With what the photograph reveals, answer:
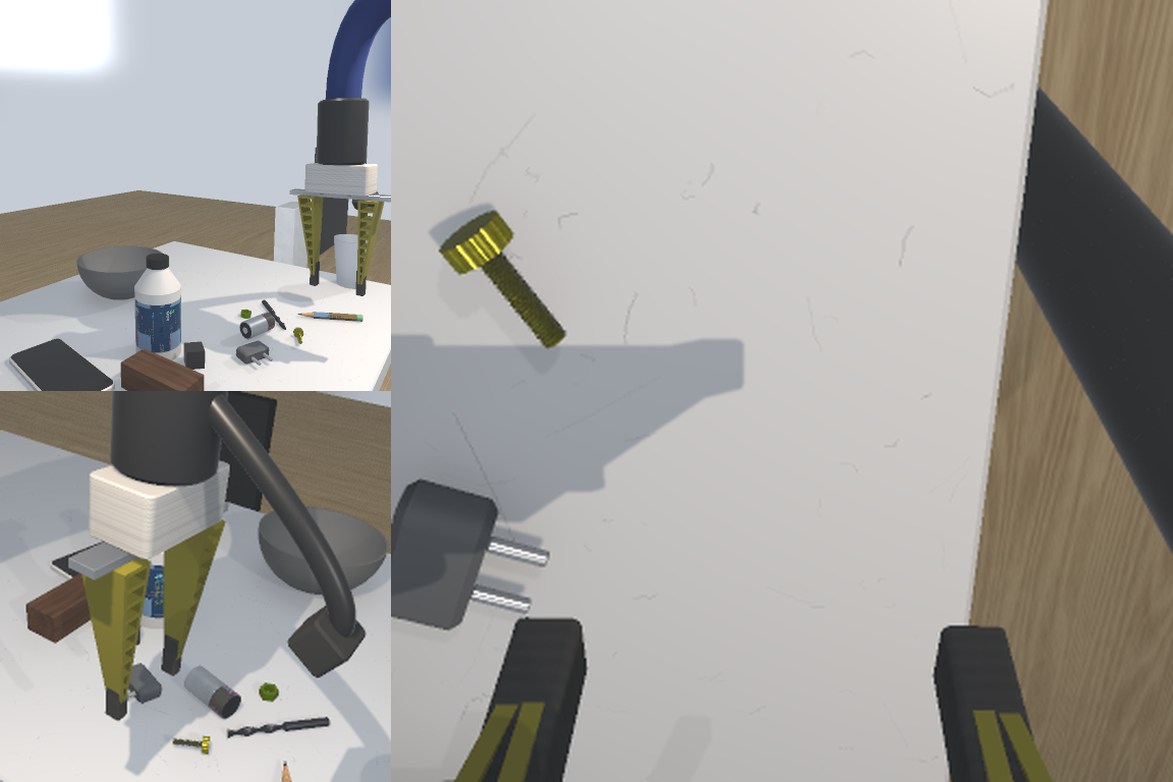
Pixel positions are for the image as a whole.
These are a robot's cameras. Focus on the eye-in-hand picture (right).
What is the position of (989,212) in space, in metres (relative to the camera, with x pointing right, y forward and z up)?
(0.045, 0.200, 0.039)

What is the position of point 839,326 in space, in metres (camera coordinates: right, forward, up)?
(0.014, 0.216, 0.015)

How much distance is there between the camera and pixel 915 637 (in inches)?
10.91

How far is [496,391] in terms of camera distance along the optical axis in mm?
223

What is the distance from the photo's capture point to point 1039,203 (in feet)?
1.988

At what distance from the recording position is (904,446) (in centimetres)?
23.6

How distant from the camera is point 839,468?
0.239m

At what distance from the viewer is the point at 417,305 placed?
0.687ft

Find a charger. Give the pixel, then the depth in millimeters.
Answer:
(444, 557), 231 millimeters

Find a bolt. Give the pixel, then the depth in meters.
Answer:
[485,251], 0.188 meters

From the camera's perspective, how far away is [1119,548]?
4.107ft

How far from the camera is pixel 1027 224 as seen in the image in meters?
0.610

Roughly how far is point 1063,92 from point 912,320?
0.780 meters
